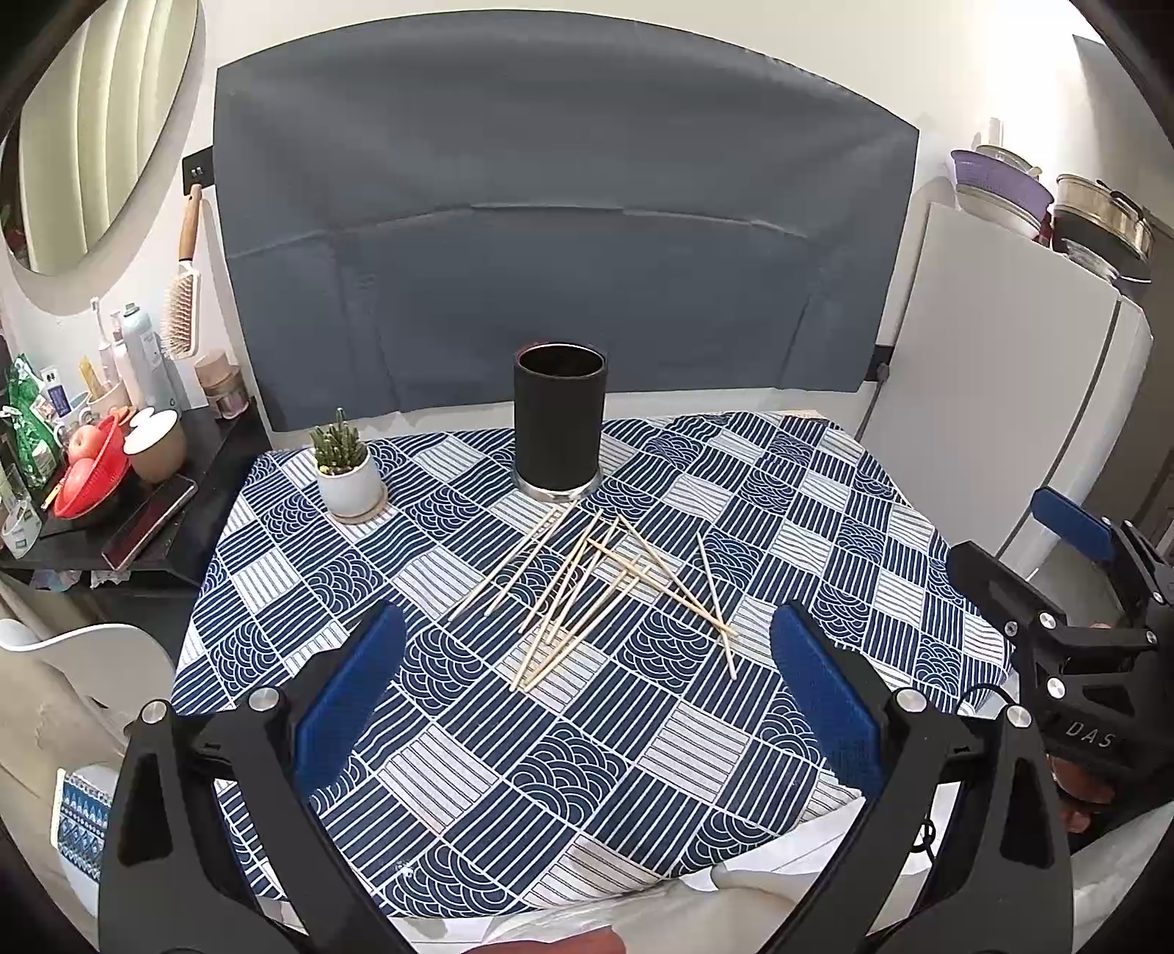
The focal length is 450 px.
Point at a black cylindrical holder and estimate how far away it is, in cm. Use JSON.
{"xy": [560, 423], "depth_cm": 49.0}
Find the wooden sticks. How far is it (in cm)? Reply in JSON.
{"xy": [565, 594], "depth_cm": 44.4}
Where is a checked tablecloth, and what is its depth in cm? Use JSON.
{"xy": [661, 771], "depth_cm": 30.5}
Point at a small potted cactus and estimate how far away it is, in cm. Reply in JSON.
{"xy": [345, 470], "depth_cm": 47.0}
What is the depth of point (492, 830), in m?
0.257
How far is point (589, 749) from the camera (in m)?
0.318
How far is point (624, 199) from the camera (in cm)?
54.4
